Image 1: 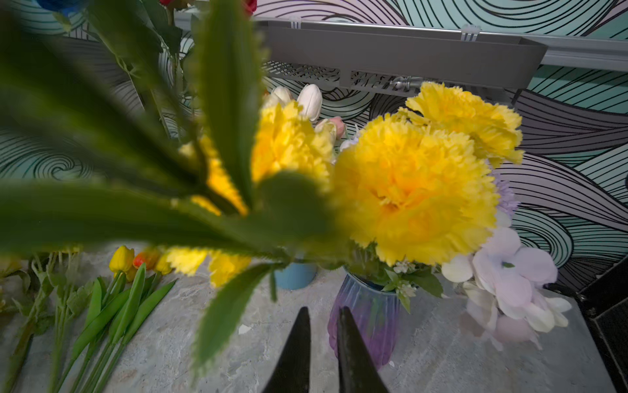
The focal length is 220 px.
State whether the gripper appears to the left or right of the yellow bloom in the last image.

Left.

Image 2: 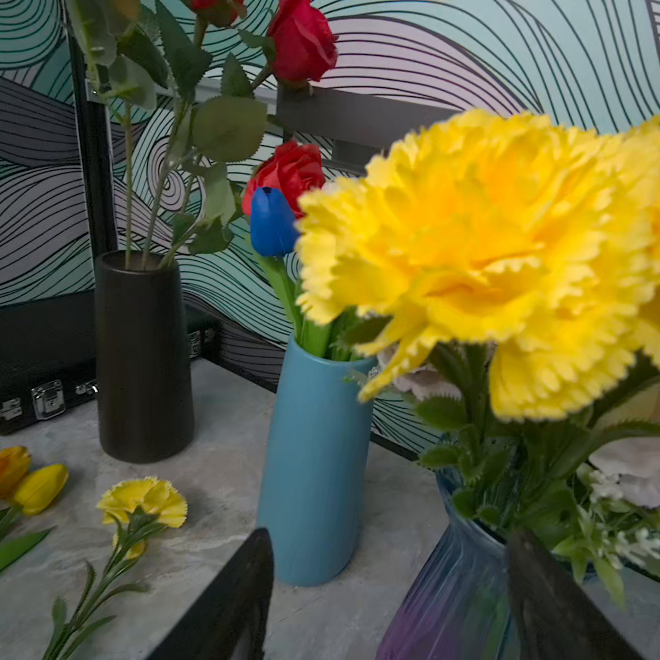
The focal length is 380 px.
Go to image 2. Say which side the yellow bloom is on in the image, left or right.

Left.

